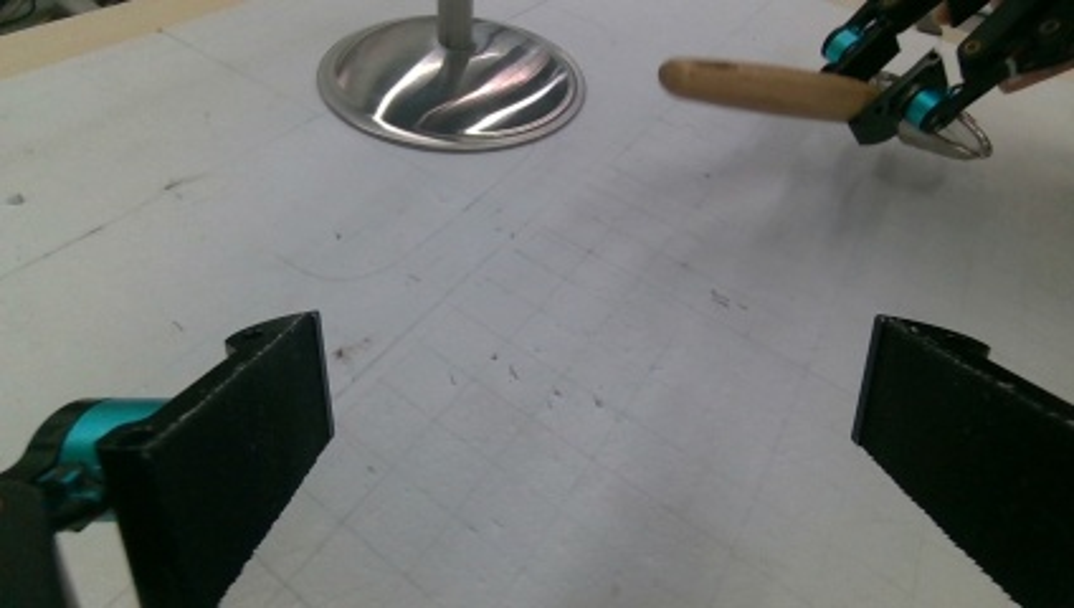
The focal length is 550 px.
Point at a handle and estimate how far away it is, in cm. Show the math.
Pixel: (758, 87)
Endpoints: (764, 109), (770, 67)
Apparent size = sqrt((770 - 764)^2 + (109 - 67)^2) = 42 px
Real size ≈ 1.7 cm
Distance = focal length * real size / apparent size = 550 * 1.7 / 42 = 22.3 cm
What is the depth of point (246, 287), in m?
0.201
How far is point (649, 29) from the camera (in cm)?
39.7
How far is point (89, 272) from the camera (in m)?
0.198
